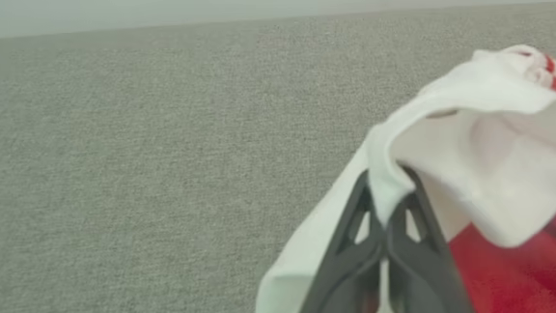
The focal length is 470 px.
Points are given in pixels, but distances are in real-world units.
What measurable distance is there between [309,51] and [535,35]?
14.8 centimetres

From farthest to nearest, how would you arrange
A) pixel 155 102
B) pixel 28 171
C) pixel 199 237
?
pixel 155 102 → pixel 28 171 → pixel 199 237

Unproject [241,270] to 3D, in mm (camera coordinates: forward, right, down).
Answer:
(182, -13, 43)

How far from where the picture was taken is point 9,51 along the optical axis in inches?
13.58

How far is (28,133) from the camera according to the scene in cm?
26.4

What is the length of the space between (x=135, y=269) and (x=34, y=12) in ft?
1.398

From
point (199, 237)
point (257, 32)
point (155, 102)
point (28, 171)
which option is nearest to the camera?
point (199, 237)

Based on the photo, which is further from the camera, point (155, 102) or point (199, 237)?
point (155, 102)

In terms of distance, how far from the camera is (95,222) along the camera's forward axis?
212 mm

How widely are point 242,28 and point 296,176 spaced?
154 millimetres

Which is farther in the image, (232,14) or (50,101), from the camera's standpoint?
(232,14)

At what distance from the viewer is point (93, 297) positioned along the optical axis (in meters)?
0.186

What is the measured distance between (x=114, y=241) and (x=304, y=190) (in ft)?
0.256

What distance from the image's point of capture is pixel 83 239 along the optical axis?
0.678 feet

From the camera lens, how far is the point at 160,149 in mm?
240

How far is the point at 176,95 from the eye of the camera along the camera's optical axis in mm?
276

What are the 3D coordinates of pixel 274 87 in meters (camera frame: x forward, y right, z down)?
(0.267, -0.001, -0.038)

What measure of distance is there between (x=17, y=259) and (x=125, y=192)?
46mm

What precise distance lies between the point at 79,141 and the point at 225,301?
0.125 metres

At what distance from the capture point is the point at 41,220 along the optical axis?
0.218 meters

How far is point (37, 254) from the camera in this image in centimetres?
20.4

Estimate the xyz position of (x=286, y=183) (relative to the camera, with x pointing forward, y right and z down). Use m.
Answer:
(0.210, 0.004, 0.012)
